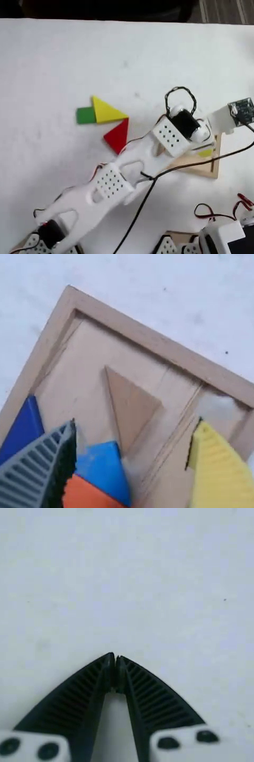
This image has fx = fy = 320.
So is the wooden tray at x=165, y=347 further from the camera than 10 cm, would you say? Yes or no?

yes

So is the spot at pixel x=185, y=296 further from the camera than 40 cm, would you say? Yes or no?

no

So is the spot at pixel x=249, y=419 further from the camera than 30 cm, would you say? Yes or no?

no

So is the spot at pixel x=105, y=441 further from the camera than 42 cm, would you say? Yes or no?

no

